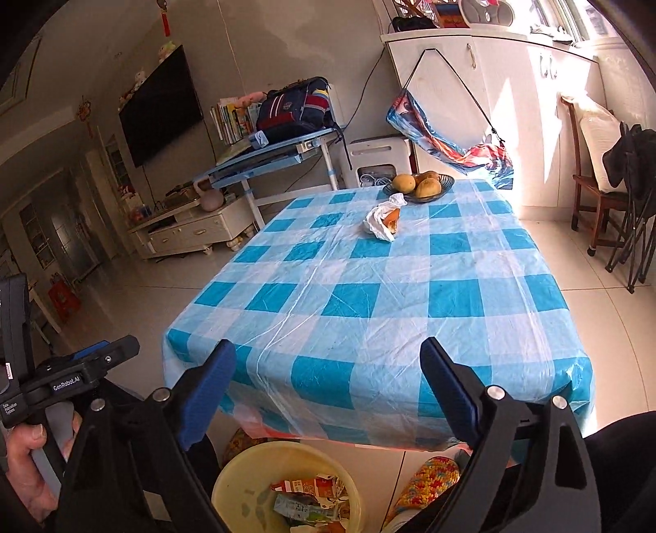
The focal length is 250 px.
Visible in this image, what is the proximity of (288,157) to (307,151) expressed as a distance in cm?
11.6

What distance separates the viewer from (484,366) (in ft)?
0.52

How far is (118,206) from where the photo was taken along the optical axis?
7.448 feet

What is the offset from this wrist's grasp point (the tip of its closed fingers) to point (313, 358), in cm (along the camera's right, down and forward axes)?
(-1.4, 3.9, 9.0)

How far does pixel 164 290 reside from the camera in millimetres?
1529

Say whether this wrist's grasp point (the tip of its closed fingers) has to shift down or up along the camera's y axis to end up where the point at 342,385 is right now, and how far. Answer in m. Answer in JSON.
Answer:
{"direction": "down", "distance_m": 0.054}

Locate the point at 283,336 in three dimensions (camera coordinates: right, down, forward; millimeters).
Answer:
(-47, 64, 254)

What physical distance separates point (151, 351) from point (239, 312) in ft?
3.64

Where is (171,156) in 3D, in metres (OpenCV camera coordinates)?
(-1.432, -1.083, 1.788)

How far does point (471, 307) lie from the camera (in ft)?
0.70

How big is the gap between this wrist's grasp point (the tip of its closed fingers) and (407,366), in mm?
90

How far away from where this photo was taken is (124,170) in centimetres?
215.6

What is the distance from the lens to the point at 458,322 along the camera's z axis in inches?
8.03

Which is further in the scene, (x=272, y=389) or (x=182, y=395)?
(x=272, y=389)

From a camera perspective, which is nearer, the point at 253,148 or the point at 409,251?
the point at 409,251

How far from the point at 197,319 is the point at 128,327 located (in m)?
1.53

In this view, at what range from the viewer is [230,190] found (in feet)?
5.52

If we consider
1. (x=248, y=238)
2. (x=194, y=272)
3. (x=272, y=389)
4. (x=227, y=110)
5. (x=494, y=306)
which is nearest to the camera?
(x=494, y=306)

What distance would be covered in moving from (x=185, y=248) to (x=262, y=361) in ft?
6.48

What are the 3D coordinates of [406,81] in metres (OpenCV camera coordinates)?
(0.354, -0.872, 0.853)

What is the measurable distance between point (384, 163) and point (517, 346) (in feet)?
3.81

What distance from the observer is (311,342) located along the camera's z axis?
23.7 centimetres

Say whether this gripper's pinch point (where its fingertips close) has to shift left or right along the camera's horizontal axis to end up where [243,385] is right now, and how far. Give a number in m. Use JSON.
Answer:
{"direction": "left", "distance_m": 0.099}

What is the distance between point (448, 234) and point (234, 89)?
5.714 feet

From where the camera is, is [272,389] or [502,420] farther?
[272,389]

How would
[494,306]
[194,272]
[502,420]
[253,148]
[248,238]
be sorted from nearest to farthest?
[502,420] → [494,306] → [253,148] → [194,272] → [248,238]

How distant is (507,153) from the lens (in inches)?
33.02
